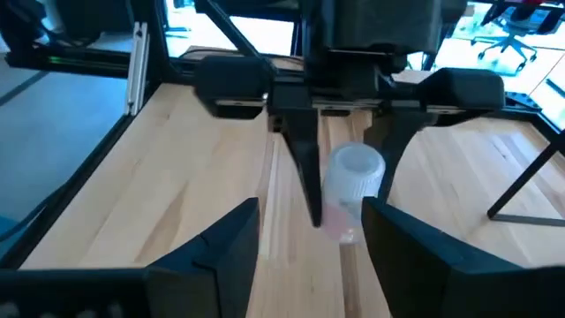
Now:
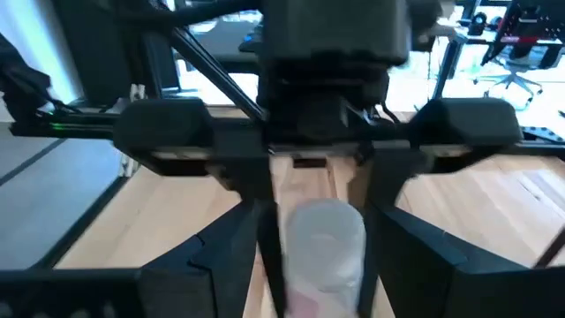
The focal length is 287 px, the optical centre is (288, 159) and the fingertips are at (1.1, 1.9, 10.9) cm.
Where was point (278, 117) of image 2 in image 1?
[318, 77]
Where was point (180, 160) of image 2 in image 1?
[233, 106]
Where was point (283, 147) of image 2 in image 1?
[320, 101]
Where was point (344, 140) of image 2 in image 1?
[369, 98]
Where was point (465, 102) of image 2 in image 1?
[467, 73]
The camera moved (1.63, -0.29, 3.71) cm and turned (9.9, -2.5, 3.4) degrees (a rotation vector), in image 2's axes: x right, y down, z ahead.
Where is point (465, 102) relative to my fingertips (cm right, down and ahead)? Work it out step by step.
In image 1: (467, 73)
Lens distortion: too large to triangulate
Estimated depth ≈ 13.4 cm
Right of the camera = (x - centre x) · depth / focal length = (465 - 288) · 13.4 / 287 = 8.3 cm
Down from the camera = (y - centre y) · depth / focal length = (102 - 159) · 13.4 / 287 = -2.7 cm
From the fingertips = (right, down, depth) - fingertips = (8.3, -2.7, 13.4) - (1.1, 1.9, 10.9) = (7.2, -4.6, 2.5) cm
Between the fingers? no
